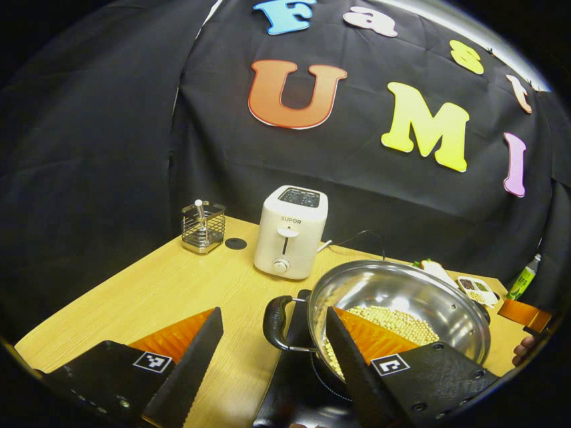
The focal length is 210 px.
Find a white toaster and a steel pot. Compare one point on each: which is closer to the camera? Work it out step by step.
White toaster: pixel (294, 213), depth ≈ 37.4 cm
Steel pot: pixel (365, 283), depth ≈ 29.3 cm
Comparison: 29.3 < 37.4
Answer: steel pot
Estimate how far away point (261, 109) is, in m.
0.612
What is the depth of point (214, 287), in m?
0.348
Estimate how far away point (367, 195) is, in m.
0.663
